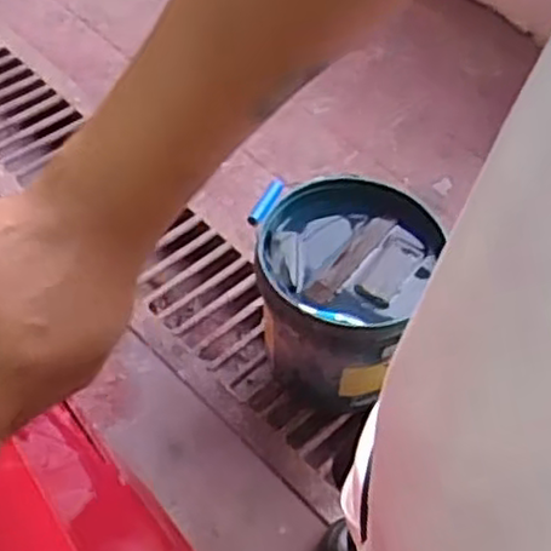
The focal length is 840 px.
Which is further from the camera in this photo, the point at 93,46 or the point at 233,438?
the point at 93,46

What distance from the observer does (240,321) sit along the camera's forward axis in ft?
5.501

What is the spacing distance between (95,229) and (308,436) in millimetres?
1145

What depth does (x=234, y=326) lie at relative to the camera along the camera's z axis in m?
1.667

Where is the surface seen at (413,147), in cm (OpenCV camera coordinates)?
(33.5, -31.2, 201.4)

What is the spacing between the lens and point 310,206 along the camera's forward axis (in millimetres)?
1453

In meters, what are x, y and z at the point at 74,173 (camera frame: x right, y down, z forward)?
(-0.096, -0.049, 0.412)

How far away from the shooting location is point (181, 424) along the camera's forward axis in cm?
150.4

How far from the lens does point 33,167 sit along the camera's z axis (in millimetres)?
1924

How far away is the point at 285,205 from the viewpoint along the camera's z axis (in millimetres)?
1428

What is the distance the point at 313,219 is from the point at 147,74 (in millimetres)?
1059

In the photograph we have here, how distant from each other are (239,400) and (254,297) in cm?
24.1

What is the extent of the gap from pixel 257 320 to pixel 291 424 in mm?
259

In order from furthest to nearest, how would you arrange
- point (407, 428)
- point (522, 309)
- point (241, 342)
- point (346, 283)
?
1. point (241, 342)
2. point (346, 283)
3. point (407, 428)
4. point (522, 309)

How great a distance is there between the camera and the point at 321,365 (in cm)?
139.0

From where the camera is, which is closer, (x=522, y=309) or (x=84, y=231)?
(x=522, y=309)

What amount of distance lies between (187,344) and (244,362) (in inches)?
4.56

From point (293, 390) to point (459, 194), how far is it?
666mm

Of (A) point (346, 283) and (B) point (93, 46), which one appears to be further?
(B) point (93, 46)

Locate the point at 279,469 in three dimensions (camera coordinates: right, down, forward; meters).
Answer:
(0.007, 0.340, 1.470)

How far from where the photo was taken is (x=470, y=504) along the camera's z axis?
0.344 metres

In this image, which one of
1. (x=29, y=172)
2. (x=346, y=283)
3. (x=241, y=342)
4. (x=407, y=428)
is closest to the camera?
(x=407, y=428)

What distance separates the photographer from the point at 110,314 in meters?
0.401
